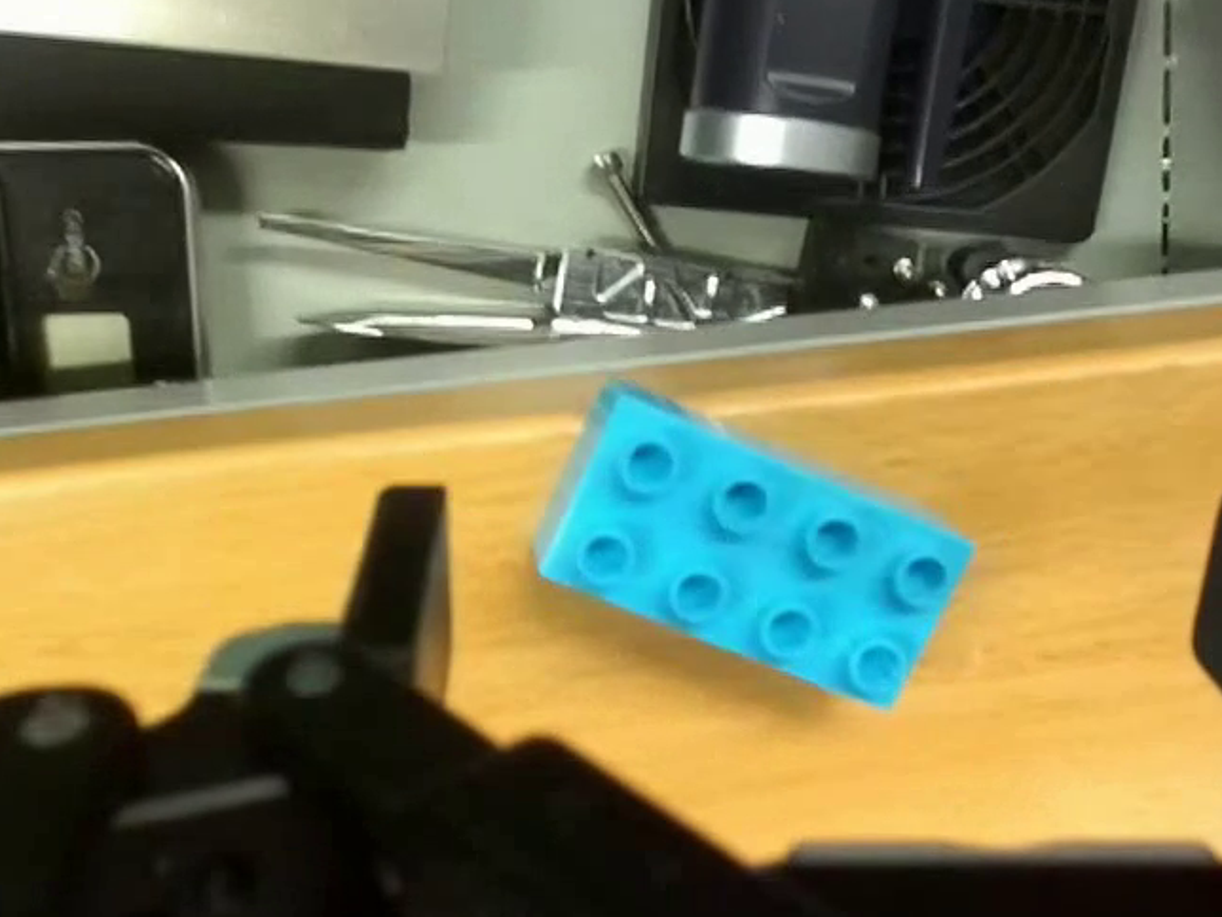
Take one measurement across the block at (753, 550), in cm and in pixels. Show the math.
Real size ≈ 3.3 cm
Endpoints: (712, 647), (792, 460)
Apparent size = √((792 - 712)² + (647 - 460)²) = 203 px
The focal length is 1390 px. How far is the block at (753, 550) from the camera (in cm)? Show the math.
Depth = focal length · real size / apparent size = 1390 · 3.3 / 203 = 22.6 cm
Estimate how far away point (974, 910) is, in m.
0.091
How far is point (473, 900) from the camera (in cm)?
8.9
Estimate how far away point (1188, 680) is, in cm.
25.4
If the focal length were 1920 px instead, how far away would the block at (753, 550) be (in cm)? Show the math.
Depth = focal length · real size / apparent size = 1920 · 3.3 / 203 = 31.2 cm
